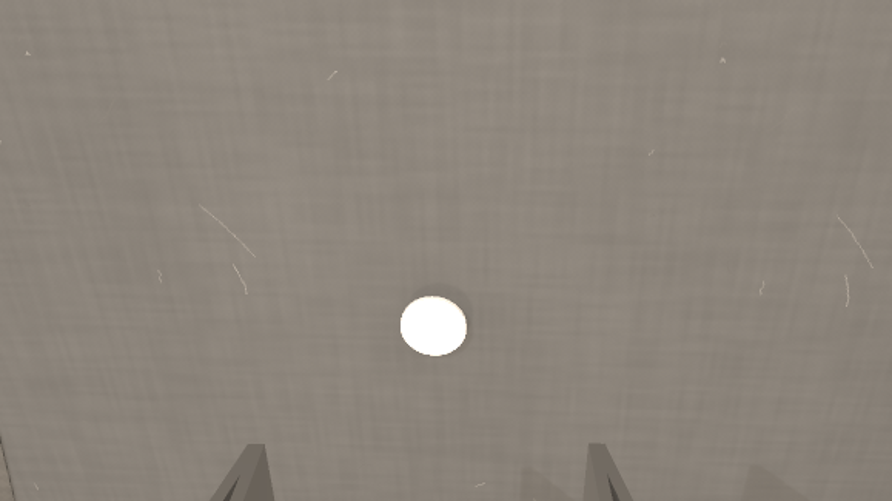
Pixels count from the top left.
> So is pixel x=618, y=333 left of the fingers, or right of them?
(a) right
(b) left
(a) right
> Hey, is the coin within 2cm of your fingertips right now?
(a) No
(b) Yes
(a) No
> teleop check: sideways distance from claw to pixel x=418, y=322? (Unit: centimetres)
0.6cm left
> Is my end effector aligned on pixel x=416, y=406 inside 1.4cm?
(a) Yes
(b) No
(b) No
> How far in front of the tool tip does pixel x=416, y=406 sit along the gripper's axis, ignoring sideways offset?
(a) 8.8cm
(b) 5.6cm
(b) 5.6cm
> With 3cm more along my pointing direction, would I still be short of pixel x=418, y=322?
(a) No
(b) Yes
(b) Yes
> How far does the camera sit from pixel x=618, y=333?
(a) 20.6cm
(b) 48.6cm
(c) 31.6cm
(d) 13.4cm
(a) 20.6cm
